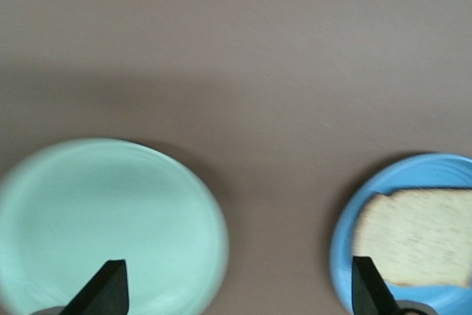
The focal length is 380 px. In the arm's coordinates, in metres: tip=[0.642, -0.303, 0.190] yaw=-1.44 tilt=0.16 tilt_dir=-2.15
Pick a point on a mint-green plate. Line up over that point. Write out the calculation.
Mint-green plate: pixel (85, 202)
Going straight down, the gripper lands at: (229, 150)
Error right in the picture: about -0.132 m
Error up in the picture: about -0.041 m
Picture right, in the arm's axes = (cos(yaw), sin(yaw)) = (cos(-1.44), sin(-1.44)) = (0.130, -0.991)
Picture up, in the arm's axes = (-sin(yaw), cos(yaw)) = (0.991, 0.130)
Move = error right * picture right + error up * picture up = -0.132 * (0.130, -0.991) + (-0.041) * (0.991, 0.130) = (-0.058, 0.125) m
New position = tip + move = (0.642, -0.303) + (-0.058, 0.125) = (0.584, -0.178) m
Length of the move = sqrt((-0.058)^2 + 0.125^2) = 0.138 m
Lined up already (within 0.02 m)? 0.138 >= 0.02, so no
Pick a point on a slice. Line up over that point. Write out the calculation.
Slice: pixel (420, 236)
Going straight down, the gripper lands at: (229, 150)
Error right in the picture: about 0.188 m
Error up in the picture: about -0.094 m
Picture right, in the arm's axes = (cos(yaw), sin(yaw)) = (cos(-1.44), sin(-1.44)) = (0.130, -0.991)
Picture up, in the arm's axes = (-sin(yaw), cos(yaw)) = (0.991, 0.130)
Move = error right * picture right + error up * picture up = 0.188 * (0.130, -0.991) + (-0.094) * (0.991, 0.130) = (-0.069, -0.199) m
New position = tip + move = (0.642, -0.303) + (-0.069, -0.199) = (0.573, -0.502) m
Length of the move = sqrt((-0.069)^2 + (-0.199)^2) = 0.211 m
Lined up already (within 0.02 m)? 0.211 >= 0.02, so no
